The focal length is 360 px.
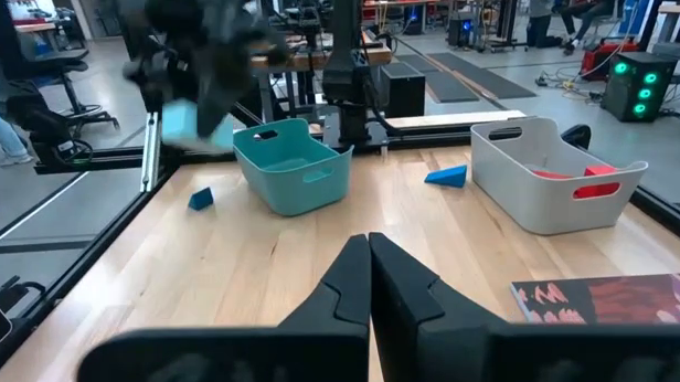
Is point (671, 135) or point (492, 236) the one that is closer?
point (492, 236)

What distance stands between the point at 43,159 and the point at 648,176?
2791mm

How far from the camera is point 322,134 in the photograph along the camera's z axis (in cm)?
74.4

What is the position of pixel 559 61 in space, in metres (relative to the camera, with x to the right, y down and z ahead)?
(2.803, -1.658, 4.535)

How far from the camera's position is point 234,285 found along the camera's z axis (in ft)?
1.301

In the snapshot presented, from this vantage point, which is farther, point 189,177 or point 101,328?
point 189,177

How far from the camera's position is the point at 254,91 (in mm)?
1964

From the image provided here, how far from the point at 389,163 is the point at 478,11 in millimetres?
5377

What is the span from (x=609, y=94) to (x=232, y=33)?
3.779 metres

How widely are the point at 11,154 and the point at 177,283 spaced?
3543mm

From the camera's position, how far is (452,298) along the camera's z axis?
0.066 m

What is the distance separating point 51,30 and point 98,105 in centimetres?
79.6

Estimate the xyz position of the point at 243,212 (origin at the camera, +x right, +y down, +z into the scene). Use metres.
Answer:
(-0.143, 0.032, 0.529)

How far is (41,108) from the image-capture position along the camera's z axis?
0.651 meters

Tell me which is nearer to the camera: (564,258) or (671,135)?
(564,258)

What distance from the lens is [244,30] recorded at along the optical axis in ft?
1.092

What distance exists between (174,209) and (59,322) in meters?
0.219

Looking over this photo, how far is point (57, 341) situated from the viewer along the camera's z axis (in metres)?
0.343

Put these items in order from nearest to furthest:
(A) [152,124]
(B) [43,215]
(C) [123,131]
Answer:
1. (A) [152,124]
2. (B) [43,215]
3. (C) [123,131]

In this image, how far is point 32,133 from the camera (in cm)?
66.4

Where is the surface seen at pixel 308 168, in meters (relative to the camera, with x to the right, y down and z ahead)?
(-0.042, -0.030, 0.475)

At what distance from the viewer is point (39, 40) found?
3360 mm

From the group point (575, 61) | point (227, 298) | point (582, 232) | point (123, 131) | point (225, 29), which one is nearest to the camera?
point (225, 29)
